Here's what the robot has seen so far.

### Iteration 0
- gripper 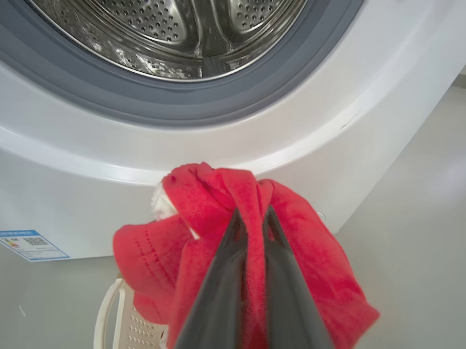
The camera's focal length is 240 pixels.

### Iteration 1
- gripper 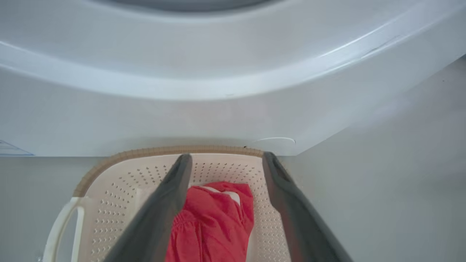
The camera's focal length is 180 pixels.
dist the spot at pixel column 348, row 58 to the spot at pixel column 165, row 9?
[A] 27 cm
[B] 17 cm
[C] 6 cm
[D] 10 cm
B
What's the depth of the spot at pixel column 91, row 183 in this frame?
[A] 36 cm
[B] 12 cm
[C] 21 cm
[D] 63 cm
C
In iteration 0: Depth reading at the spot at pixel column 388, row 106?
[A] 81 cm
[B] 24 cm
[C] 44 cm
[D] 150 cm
B
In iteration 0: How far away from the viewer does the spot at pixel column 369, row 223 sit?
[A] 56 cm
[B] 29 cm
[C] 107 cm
A
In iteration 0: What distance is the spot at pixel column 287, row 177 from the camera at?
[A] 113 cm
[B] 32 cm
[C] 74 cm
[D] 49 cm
B
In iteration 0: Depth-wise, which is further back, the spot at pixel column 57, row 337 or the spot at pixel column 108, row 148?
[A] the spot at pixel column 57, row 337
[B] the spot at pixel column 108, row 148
A
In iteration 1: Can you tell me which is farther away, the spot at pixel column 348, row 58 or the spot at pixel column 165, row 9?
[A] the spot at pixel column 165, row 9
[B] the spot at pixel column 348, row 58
B
